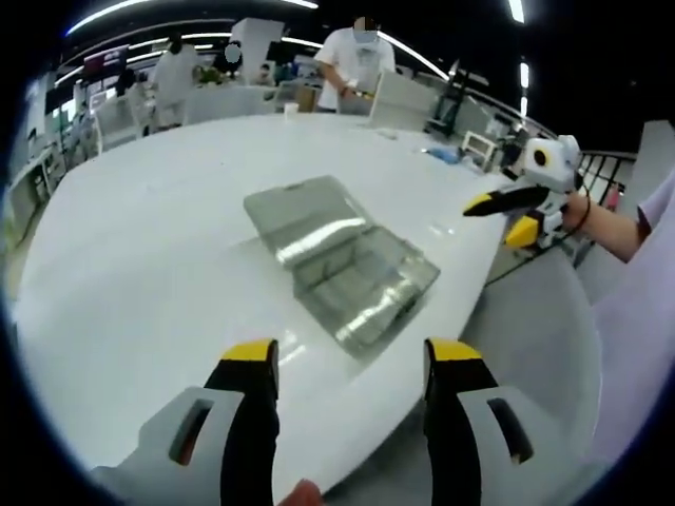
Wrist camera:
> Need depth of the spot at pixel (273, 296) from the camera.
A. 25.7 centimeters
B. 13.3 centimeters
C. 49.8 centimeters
A
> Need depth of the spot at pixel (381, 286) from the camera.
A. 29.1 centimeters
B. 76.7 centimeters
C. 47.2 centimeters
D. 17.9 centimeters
A
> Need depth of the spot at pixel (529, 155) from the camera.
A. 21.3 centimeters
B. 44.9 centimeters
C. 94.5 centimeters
A
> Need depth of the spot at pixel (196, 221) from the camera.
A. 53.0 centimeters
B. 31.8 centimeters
B
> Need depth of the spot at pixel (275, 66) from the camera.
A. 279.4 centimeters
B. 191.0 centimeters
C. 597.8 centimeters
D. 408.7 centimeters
A
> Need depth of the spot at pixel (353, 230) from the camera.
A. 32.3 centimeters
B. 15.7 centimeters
A
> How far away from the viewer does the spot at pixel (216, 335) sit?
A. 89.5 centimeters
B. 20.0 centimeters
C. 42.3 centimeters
B
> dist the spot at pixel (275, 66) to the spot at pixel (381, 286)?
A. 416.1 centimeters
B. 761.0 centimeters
A
